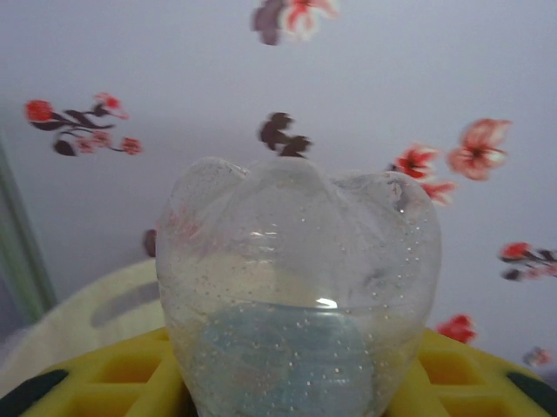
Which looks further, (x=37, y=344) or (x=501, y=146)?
(x=501, y=146)

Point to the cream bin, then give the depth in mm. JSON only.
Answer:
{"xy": [88, 314], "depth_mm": 300}

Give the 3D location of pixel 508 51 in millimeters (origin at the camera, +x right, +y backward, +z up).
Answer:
(207, -304, 141)

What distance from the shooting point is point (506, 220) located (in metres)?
0.401

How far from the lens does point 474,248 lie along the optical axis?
1.394 feet

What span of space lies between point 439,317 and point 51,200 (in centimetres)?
54.2

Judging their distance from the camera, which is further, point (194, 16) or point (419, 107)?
point (419, 107)

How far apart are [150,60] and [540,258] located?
507mm

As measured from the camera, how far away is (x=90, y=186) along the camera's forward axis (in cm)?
39.5

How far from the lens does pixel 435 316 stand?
494 mm

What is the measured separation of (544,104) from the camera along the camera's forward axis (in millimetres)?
328

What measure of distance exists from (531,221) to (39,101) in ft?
1.829

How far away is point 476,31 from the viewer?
29.6 centimetres

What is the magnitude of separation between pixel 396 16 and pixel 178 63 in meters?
0.199

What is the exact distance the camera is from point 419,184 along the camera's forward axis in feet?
1.247

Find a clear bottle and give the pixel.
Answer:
(300, 287)

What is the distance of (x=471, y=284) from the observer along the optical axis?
0.458m

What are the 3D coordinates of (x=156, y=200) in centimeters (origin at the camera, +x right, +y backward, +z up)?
(-14.5, -40.3, 0.9)

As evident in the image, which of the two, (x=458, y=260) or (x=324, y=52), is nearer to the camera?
(x=324, y=52)
